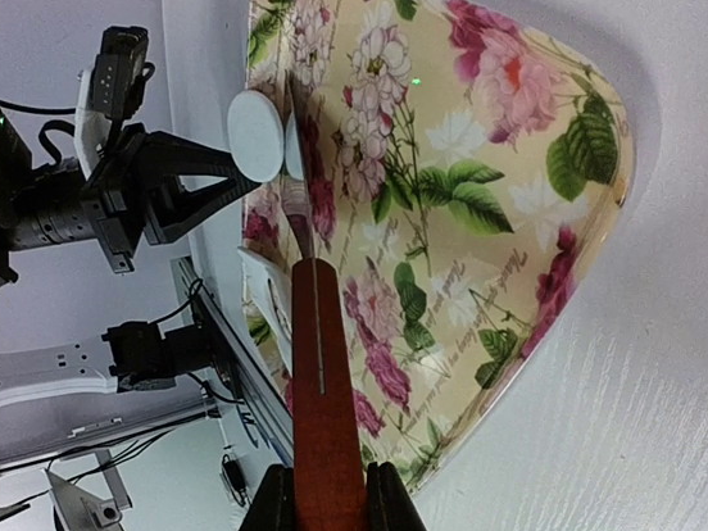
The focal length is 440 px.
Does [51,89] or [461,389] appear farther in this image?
[51,89]

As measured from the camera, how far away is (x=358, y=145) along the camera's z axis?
0.176 metres

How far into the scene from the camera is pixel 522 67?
0.101 metres

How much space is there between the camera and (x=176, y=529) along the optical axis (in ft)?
3.497

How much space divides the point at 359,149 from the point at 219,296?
1.368ft

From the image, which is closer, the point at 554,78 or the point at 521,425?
the point at 554,78

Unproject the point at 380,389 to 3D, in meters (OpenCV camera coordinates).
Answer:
(0.013, 0.061, 0.212)

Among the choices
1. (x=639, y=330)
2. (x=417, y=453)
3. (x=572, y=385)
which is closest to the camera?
(x=639, y=330)

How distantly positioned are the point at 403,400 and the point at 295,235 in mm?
111

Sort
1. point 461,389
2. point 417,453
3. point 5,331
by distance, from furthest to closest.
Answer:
point 5,331, point 417,453, point 461,389

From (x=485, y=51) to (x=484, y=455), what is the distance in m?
0.144

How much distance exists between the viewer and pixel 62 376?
1.429 ft

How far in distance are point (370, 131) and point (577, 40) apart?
0.093 meters

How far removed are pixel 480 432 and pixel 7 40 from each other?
2.382 feet

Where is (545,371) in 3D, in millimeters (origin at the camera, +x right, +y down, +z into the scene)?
(58, 32, 124)

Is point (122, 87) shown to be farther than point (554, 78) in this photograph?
Yes

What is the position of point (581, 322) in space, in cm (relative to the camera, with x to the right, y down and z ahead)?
(6.2, 1.6, 10.9)

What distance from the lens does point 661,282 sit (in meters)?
0.086

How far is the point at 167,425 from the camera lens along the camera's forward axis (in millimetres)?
778

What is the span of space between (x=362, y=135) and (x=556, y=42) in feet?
0.337

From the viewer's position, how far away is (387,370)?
20.0cm

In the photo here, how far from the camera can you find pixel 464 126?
0.125 meters

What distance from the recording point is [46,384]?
0.421 metres
